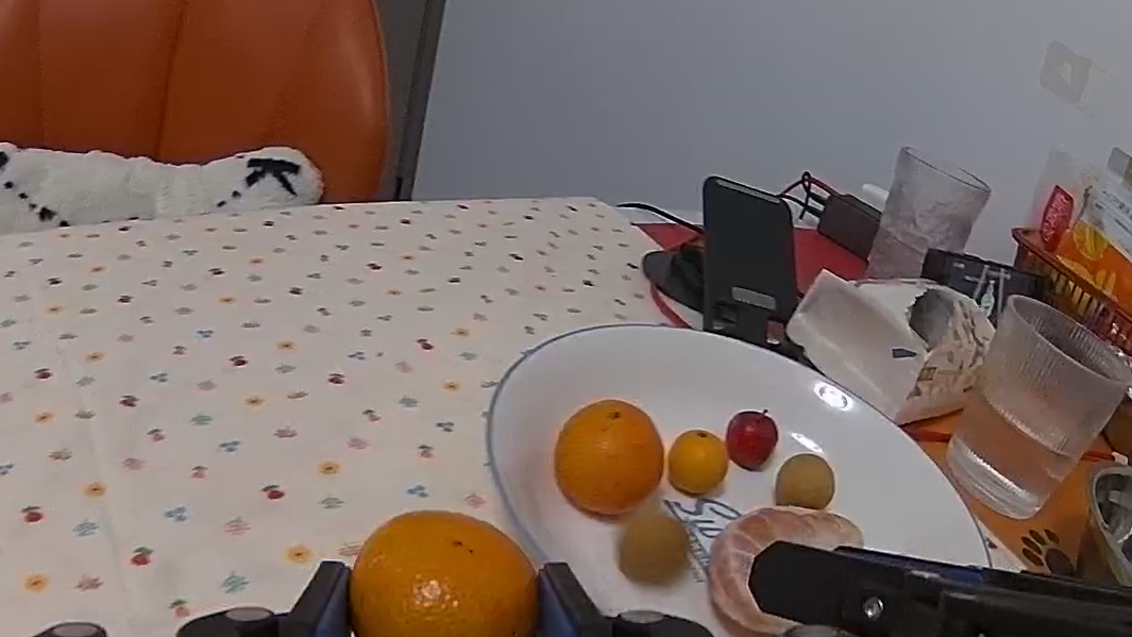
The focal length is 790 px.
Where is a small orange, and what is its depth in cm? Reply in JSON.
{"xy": [606, 448], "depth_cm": 27.3}
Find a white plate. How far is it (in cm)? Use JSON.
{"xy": [689, 381], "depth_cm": 34.2}
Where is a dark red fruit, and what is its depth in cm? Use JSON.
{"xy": [754, 434], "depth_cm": 31.9}
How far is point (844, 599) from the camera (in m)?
0.158
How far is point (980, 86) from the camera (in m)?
0.685
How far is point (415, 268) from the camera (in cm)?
44.4
